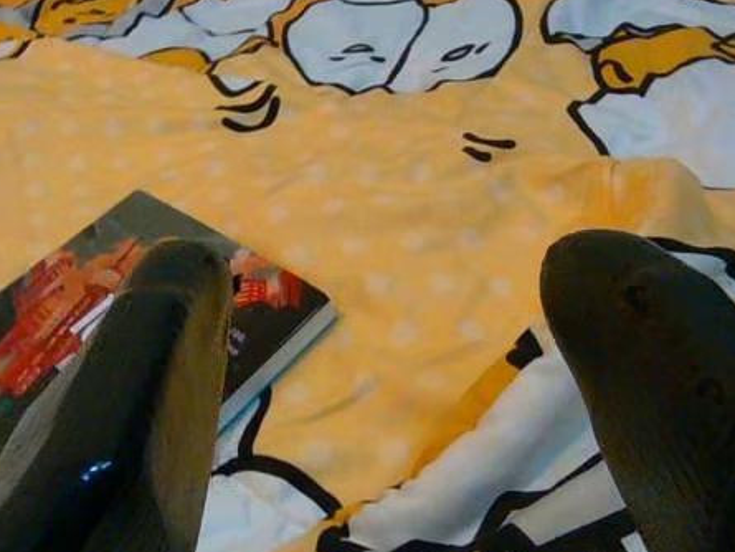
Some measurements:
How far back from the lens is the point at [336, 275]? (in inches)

11.4

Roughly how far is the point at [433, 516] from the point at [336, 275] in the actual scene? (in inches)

5.0

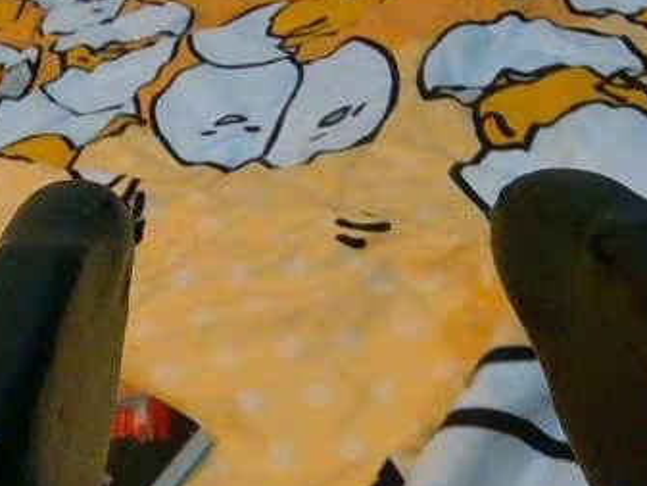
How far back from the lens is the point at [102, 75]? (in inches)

24.9

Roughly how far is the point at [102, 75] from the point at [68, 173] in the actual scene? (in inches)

7.7

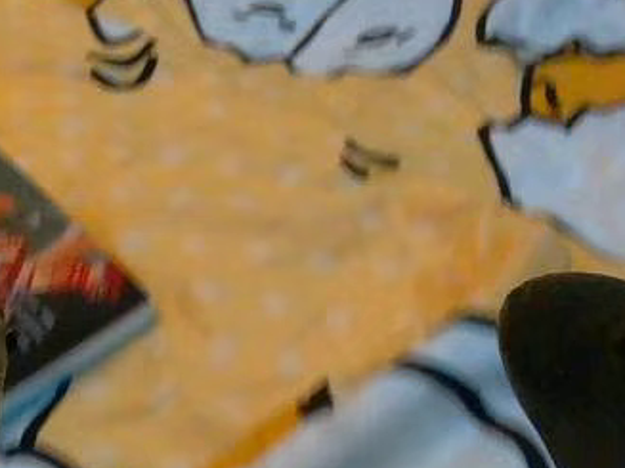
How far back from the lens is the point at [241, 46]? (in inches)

18.8

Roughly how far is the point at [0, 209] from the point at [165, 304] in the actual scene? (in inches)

3.5

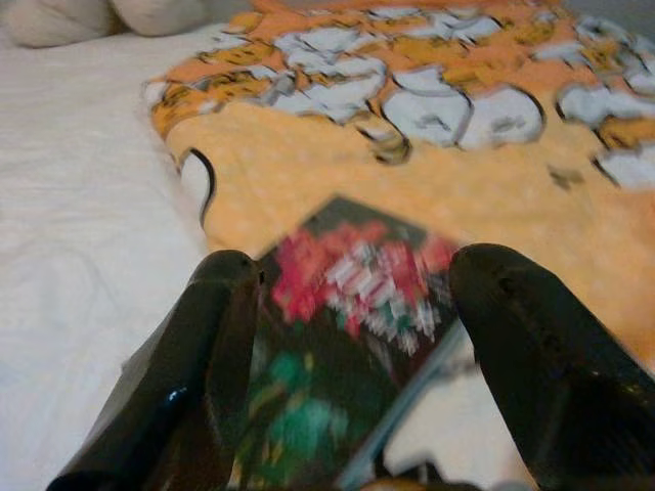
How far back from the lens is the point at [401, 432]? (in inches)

7.8

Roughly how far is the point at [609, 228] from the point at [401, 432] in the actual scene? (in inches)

8.3

